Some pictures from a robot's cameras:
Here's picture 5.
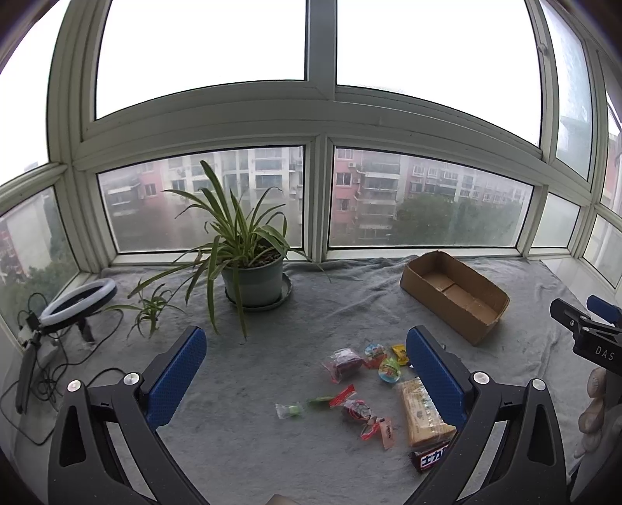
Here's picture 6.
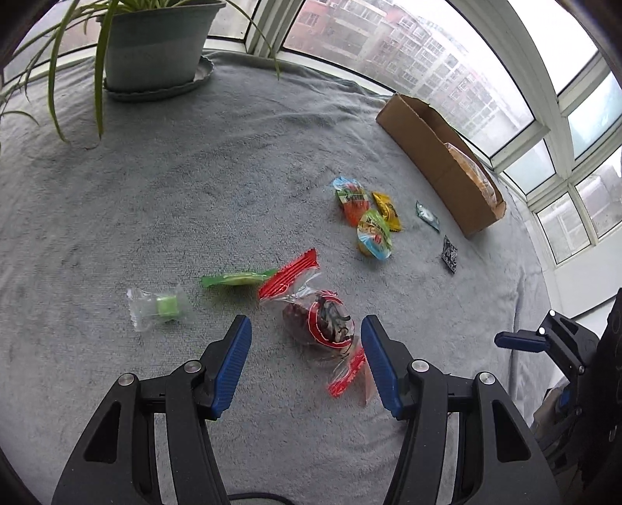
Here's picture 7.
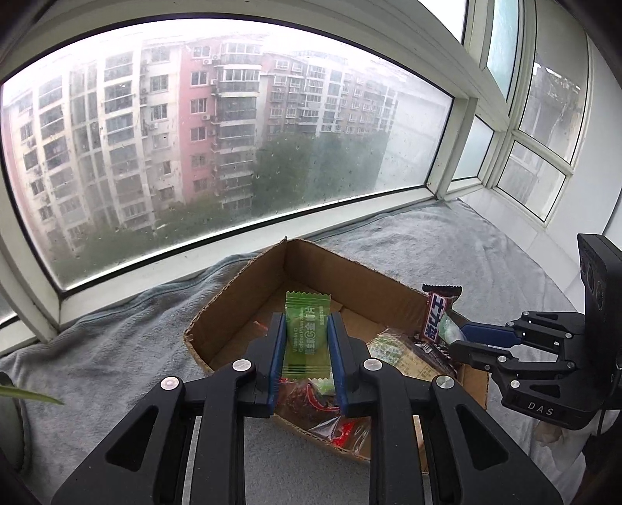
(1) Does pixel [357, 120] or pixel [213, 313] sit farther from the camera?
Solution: pixel [357, 120]
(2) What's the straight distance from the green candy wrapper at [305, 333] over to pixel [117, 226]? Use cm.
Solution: 25.0 centimeters
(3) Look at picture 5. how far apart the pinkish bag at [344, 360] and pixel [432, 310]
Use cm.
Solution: 26.1 centimeters
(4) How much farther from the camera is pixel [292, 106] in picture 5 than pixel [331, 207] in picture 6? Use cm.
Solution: 20.6 centimeters
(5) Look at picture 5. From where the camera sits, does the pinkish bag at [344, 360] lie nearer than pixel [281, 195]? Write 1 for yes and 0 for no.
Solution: 1
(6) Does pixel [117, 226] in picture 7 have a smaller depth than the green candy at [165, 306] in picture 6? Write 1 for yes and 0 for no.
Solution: 0
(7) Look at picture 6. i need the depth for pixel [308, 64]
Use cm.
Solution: 33.0 centimeters
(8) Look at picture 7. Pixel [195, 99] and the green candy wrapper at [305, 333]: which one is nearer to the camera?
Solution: the green candy wrapper at [305, 333]
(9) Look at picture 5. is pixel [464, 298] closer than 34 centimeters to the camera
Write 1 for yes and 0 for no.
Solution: 0
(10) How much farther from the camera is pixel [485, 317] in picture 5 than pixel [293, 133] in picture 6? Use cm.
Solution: 20.4 centimeters
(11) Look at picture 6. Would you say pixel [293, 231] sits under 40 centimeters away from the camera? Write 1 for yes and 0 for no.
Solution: 1
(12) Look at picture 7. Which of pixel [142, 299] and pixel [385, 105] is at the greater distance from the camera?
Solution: pixel [385, 105]
